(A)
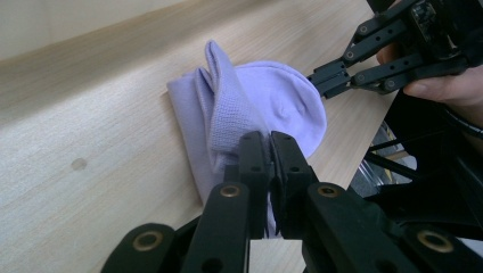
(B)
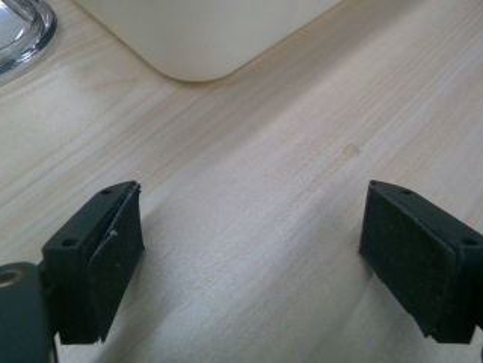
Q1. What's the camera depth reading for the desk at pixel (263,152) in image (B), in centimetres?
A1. 12.6

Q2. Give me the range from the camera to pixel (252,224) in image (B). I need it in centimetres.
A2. 11.2

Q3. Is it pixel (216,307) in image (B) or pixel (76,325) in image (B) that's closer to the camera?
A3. pixel (76,325) in image (B)

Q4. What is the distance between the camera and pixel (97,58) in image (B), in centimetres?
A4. 14.6

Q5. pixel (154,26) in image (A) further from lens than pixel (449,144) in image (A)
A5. nope

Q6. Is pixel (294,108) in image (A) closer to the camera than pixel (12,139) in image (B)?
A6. nope

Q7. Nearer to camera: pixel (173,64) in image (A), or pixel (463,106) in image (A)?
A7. pixel (173,64) in image (A)

